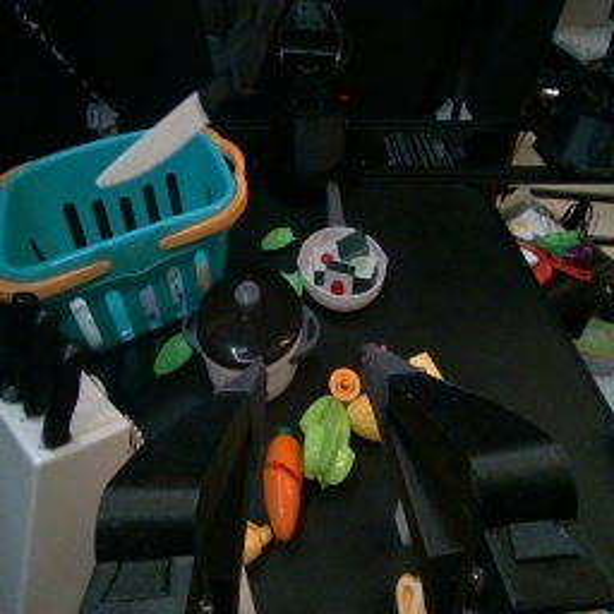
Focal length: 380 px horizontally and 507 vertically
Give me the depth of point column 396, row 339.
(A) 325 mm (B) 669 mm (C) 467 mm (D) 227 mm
C
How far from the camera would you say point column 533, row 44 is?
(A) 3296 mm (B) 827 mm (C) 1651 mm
B
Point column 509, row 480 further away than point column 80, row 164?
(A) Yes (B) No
B
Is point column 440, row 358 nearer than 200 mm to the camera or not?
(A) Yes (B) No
B
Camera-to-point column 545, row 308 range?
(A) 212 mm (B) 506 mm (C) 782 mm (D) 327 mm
B
